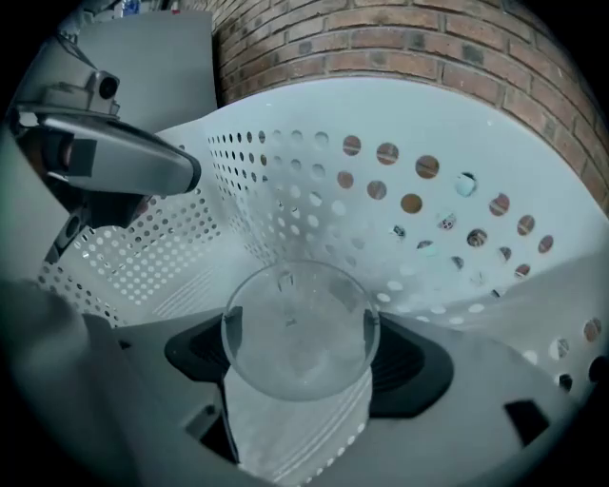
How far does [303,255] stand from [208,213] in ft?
0.547

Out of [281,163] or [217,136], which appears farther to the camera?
[217,136]

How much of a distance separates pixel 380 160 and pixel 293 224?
0.075 meters

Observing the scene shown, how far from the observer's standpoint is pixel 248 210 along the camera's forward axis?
0.149 meters

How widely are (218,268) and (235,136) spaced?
203 mm

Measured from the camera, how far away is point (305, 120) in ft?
0.194

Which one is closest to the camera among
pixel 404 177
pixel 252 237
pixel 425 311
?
pixel 404 177

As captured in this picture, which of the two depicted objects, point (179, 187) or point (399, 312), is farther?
point (399, 312)

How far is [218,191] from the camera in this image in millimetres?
179

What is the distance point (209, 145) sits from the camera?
13.5cm

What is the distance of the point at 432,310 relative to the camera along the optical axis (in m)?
0.065

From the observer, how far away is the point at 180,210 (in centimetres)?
15.8

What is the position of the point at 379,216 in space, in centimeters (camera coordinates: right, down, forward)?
(3.6, -1.2, 6.4)

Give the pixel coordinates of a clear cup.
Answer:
(297, 328)

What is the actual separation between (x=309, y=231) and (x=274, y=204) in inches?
1.47

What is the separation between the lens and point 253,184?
11.7cm

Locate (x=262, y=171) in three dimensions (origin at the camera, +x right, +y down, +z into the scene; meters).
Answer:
(-0.033, -0.054, 0.101)

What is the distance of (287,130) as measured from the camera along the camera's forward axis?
69 millimetres
